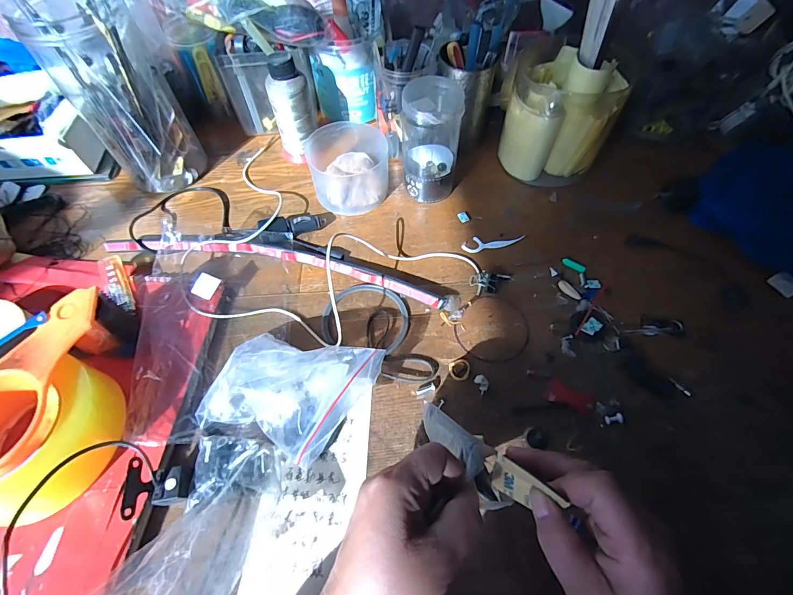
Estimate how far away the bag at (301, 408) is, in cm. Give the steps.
Opposite edges: (196, 422), (384, 351)
True size parallel to the image plane: about 16.9 cm
Size in pixels = sqrt((384 - 196)^2 + (422 - 351)^2) = 201 px
Focal length: about 380 px
Depth = focal length * true size / size in pixels = 380 * 16.9 / 201 = 32.0 cm
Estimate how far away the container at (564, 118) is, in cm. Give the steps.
Opposite edges: (577, 47), (522, 182)
True size parallel to the image plane: about 18.3 cm
Size in pixels = sqrt((577 - 522)^2 + (182 - 47)^2) = 146 px
Depth = focal length * true size / size in pixels = 380 * 18.3 / 146 = 47.6 cm
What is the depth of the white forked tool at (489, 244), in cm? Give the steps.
Opposite edges: (461, 248), (525, 235)
True size parallel to the image plane: about 7.6 cm
Size in pixels = sqrt((525 - 461)^2 + (248 - 235)^2) = 65 px
Depth = focal length * true size / size in pixels = 380 * 7.6 / 65 = 44.4 cm
